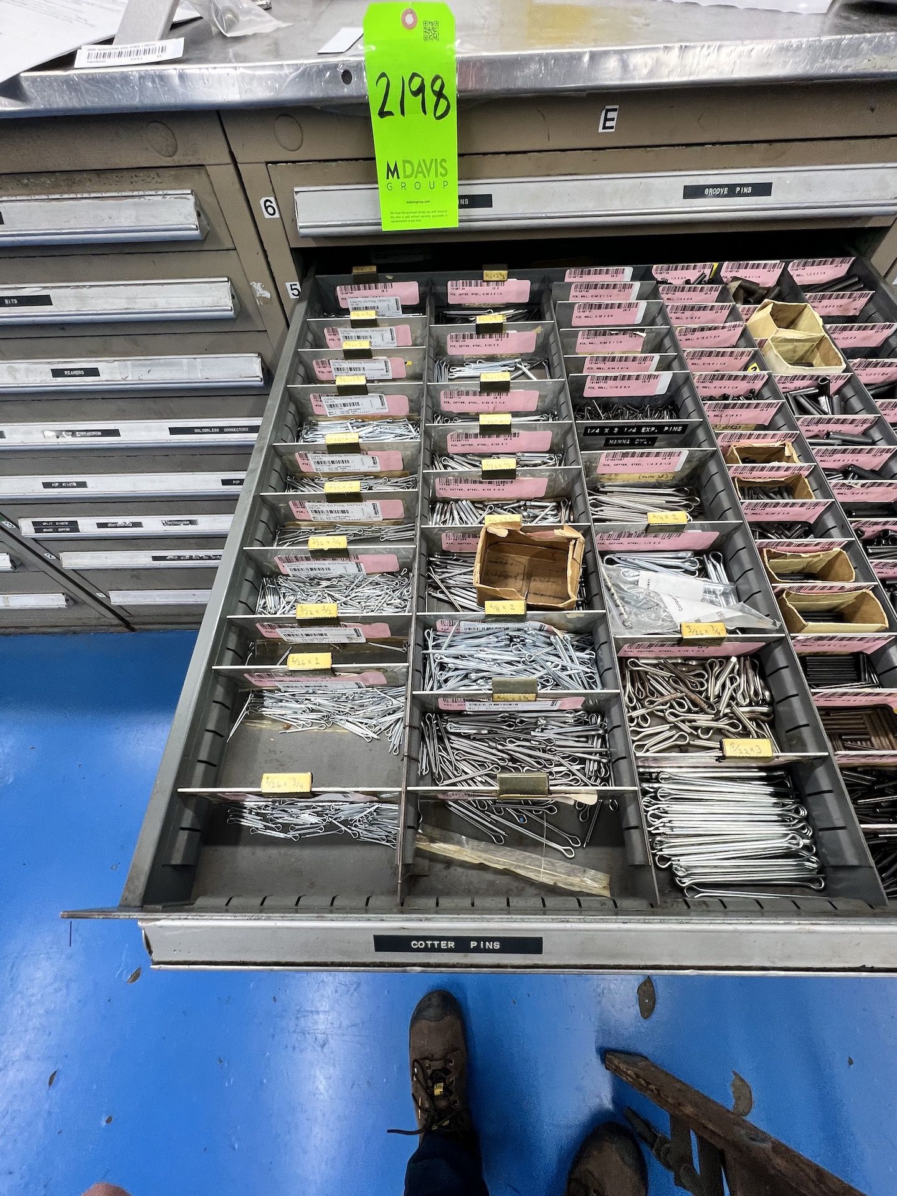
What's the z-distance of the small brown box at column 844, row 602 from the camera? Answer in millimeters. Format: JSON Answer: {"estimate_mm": 525}
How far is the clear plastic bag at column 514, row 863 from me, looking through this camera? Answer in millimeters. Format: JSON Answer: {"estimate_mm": 466}
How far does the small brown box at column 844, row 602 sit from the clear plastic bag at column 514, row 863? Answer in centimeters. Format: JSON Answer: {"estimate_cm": 34.1}
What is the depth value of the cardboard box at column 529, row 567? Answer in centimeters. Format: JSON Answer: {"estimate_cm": 58.4}
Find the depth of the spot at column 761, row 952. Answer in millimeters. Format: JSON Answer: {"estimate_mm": 367}
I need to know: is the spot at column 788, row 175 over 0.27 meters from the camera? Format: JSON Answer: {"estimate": true}
